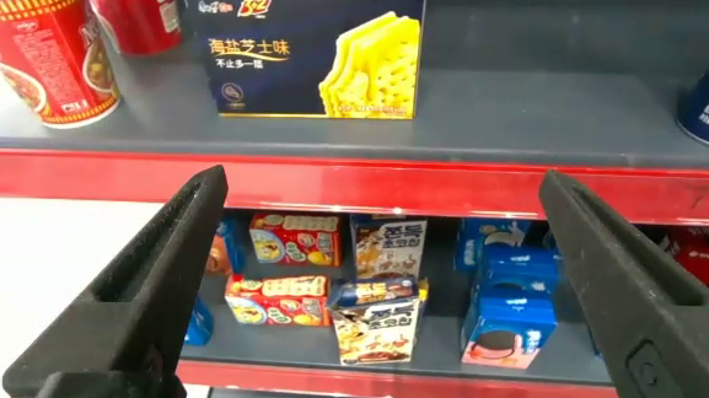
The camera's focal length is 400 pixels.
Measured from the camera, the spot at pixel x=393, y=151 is 11.9in away.
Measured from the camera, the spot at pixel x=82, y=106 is 13.7in away.
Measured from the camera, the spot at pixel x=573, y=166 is 11.4in away.
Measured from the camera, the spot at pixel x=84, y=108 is 13.7in away.
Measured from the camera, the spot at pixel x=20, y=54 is 12.0in away.
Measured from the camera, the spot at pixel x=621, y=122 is 12.5in away.
